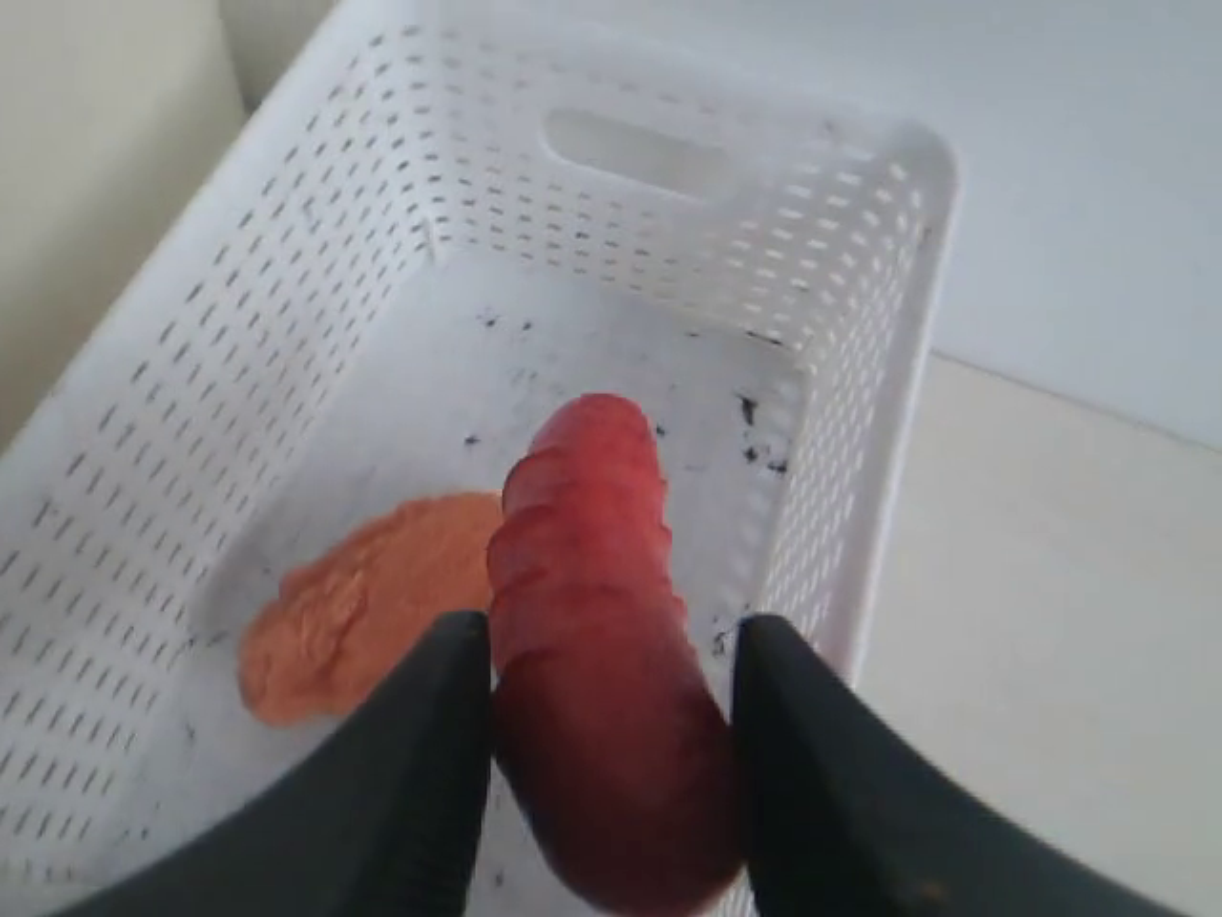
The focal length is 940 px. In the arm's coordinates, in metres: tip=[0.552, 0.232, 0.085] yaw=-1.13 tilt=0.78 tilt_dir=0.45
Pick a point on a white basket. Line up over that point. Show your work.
White basket: pixel (881, 266)
Spot straight below the gripper: (618, 684)
Gap right in the image ≈ 0.063 m
Gap up in the image ≈ 0.106 m
Image right, in the arm's axes = (cos(yaw), sin(yaw)) = (cos(-1.13), sin(-1.13)) = (0.427, -0.904)
Image up, in the arm's axes = (-sin(yaw), cos(yaw)) = (0.904, 0.427)
Move = gap right × image right + gap up × image up = 0.063 × (0.427, -0.904) + 0.106 × (0.904, 0.427) = (0.123, -0.012) m
Goal = tip + move = (0.552, 0.232) + (0.123, -0.012) = (0.675, 0.220) m
Distance to move = √(0.123² + (-0.012)²) = 0.124 m
Lined up to begin with (within 0.02 m)? 0.124 ≥ 0.02, so no
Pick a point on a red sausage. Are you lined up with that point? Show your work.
Red sausage: pixel (587, 554)
Spot straight below the gripper: (618, 684)
Gap right in the image ≈ -0.003 m
Gap up in the image ≈ 0.014 m
Image right, in the arm's axes = (cos(yaw), sin(yaw)) = (cos(-1.13), sin(-1.13)) = (0.427, -0.904)
Image up, in the arm's axes = (-sin(yaw), cos(yaw)) = (0.904, 0.427)
Move = gap right × image right + gap up × image up = -0.003 × (0.427, -0.904) + 0.014 × (0.904, 0.427) = (0.011, 0.009) m
Goal = tip + move = (0.552, 0.232) + (0.011, 0.009) = (0.563, 0.241) m
Distance to move = √(0.011² + 0.009²) = 0.014 m
Lined up (within 0.02 m)? 0.014 < 0.02, so yes
